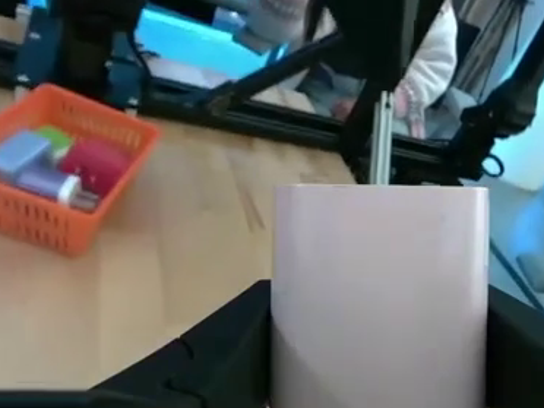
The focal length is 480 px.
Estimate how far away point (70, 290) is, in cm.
35.0
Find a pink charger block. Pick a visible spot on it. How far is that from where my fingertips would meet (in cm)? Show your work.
Where the fingertips would meet: at (368, 301), depth ≈ 11.0 cm
Pink charger block: at (379, 306), depth ≈ 8.8 cm
Ahead = object depth − fingertip depth = 8.8 − 11.0 = -2.2 cm
Right of the fingertips ≈ 0.0 cm
Down from the fingertips ≈ -0.3 cm
Straight-line distance = √(ahead² + right² + down²) = √((-2.2)² + 0.0² + (-0.3)²) = 2.2 cm
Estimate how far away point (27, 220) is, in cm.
34.7
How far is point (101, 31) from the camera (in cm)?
48.3
